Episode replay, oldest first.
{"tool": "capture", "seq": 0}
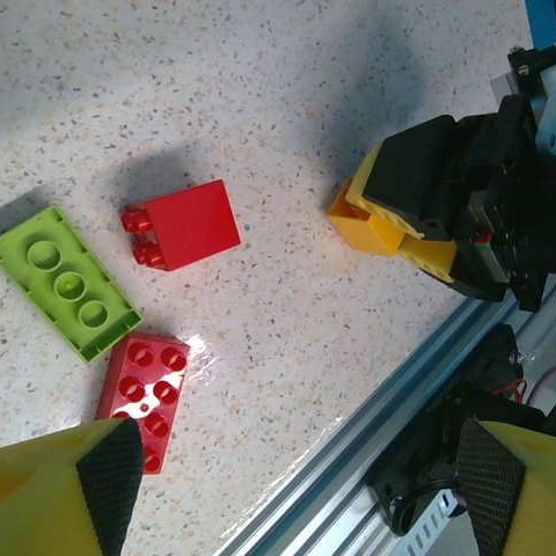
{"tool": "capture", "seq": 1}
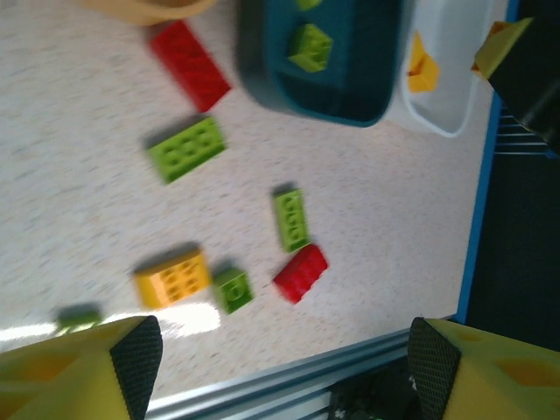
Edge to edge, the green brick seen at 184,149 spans three centimetres.
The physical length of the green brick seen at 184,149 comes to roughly six centimetres.
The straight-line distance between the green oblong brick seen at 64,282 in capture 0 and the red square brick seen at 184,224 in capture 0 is six centimetres.
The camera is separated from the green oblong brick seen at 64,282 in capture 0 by nineteen centimetres.
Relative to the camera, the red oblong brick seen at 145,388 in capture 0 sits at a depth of twenty centimetres.
